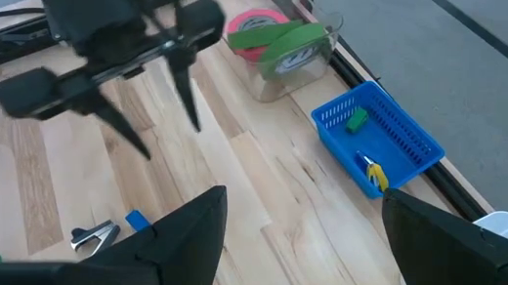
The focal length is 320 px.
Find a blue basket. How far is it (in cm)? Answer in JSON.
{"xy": [391, 139], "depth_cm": 48.4}
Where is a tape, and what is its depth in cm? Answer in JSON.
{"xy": [257, 18], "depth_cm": 60.0}
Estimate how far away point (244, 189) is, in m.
0.46
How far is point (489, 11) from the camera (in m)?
1.91
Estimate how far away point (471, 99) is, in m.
1.59
